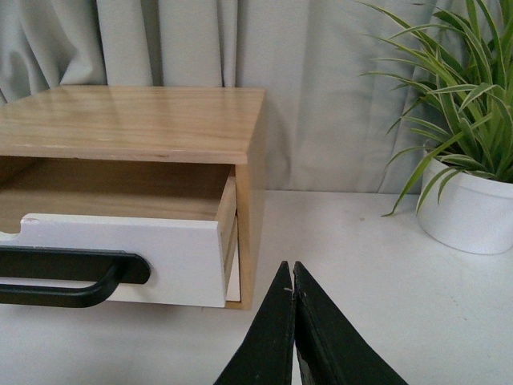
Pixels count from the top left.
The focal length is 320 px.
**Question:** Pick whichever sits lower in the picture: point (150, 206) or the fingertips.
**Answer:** the fingertips

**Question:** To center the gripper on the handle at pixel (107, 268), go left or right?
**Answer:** left

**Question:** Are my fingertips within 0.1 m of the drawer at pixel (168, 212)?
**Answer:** no

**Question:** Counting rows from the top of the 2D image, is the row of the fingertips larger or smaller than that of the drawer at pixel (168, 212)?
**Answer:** larger

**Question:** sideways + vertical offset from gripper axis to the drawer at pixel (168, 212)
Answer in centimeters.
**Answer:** 10.5 cm left, then 12.1 cm down

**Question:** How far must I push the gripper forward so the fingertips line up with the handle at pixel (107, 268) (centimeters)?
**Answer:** approximately 9.5 cm

